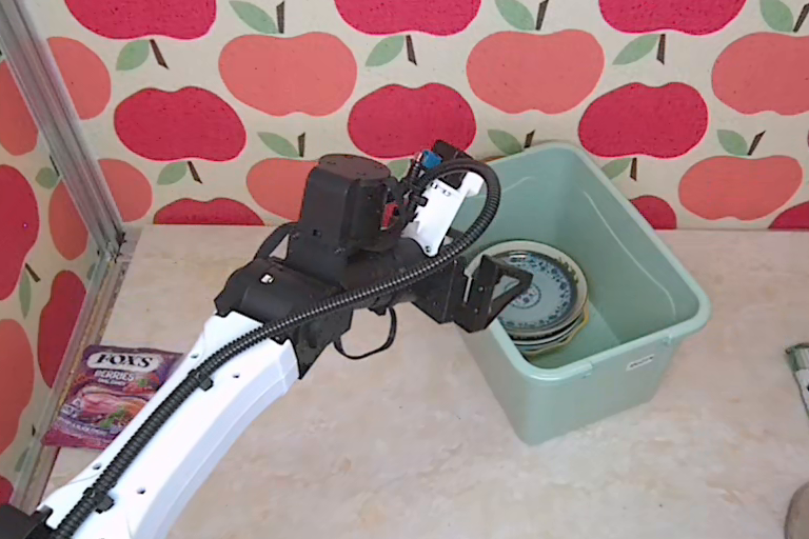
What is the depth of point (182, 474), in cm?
47.6
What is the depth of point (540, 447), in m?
0.994
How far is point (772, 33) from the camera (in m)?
1.014
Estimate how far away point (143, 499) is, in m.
0.453
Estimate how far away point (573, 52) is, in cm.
103.8
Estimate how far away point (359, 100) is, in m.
1.100
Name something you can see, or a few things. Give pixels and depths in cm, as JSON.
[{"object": "cream plate with bamboo", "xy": [570, 335], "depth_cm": 107.3}]
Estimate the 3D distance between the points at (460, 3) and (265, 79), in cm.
28.8
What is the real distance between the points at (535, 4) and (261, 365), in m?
0.683
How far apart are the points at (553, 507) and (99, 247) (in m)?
0.839
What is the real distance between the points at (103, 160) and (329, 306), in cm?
81.6
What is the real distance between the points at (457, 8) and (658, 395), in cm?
57.6
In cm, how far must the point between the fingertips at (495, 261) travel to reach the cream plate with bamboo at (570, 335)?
35.7
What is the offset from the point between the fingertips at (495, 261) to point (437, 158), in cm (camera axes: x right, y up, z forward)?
-5.6, 8.0, -10.8
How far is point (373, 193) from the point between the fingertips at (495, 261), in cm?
20.0
